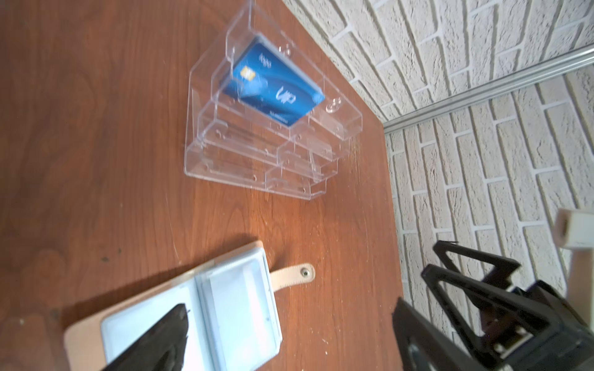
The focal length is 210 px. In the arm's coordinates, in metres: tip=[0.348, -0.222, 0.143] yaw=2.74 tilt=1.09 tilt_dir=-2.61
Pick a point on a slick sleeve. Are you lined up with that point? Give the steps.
Slick sleeve: pixel (238, 308)
Going straight down, the gripper lands at: (183, 289)
Gap right in the picture ≈ 0.049 m
Gap up in the picture ≈ -0.018 m
Picture right, in the arm's axes = (cos(yaw), sin(yaw)) = (cos(2.74), sin(2.74)) = (-0.920, 0.391)
Picture up, in the arm's axes = (-sin(yaw), cos(yaw)) = (-0.391, -0.920)
Move = gap right · picture right + gap up · picture up = 0.049 · (-0.920, 0.391) + (-0.018) · (-0.391, -0.920) = (-0.038, 0.036) m
New position = tip + move = (0.348, -0.222) + (-0.038, 0.036) = (0.310, -0.186) m
Length of the move = √((-0.038)² + 0.036²) = 0.052 m
Lined up (within 0.02 m)? 0.052 ≥ 0.02, so no
